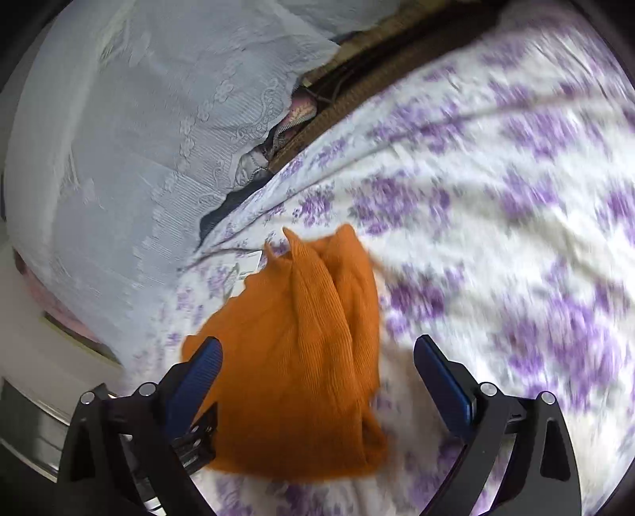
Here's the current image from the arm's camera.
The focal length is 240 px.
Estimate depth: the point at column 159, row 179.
I'd estimate 51.4 cm.

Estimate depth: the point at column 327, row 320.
I'd estimate 15.0 cm.

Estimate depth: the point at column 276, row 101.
I'd estimate 40.4 cm.

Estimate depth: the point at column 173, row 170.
I'd estimate 50.6 cm.

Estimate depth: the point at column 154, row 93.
I'd estimate 35.2 cm.

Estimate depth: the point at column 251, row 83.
I'd estimate 37.0 cm.

